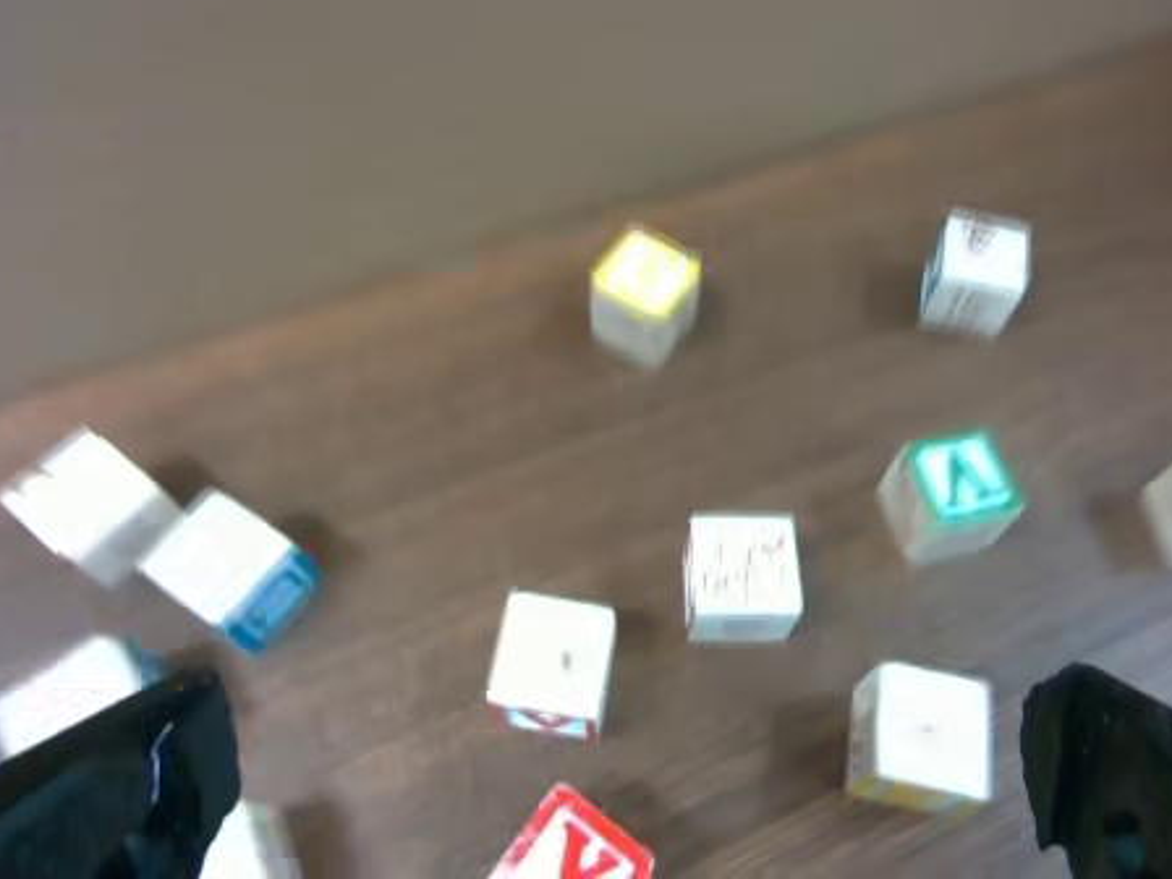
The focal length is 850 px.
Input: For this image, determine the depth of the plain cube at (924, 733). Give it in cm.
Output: 22.0 centimeters
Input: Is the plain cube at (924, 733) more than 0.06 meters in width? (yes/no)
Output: no
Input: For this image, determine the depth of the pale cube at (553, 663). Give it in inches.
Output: 8.9 inches
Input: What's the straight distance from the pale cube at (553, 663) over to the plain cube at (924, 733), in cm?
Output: 9.9 centimeters
